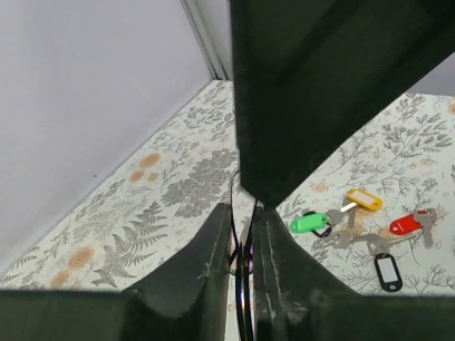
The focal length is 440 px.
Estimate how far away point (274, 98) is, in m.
0.110
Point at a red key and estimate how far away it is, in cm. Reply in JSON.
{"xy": [403, 225], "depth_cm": 49.5}
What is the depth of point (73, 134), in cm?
75.2
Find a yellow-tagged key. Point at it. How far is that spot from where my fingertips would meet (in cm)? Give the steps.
Where the fingertips would meet: pixel (240, 216), depth ≈ 14.9 cm
Yellow-tagged key: pixel (368, 201), depth ≈ 53.5 cm
Ahead = object depth − fingertip depth = 53.5 − 14.9 = 38.6 cm
Right of the fingertips ≈ 14.8 cm
Down from the fingertips ≈ 2.9 cm
Distance = √(ahead² + right² + down²) = √(38.6² + 14.8² + 2.9²) = 41.4 cm
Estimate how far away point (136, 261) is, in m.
0.593
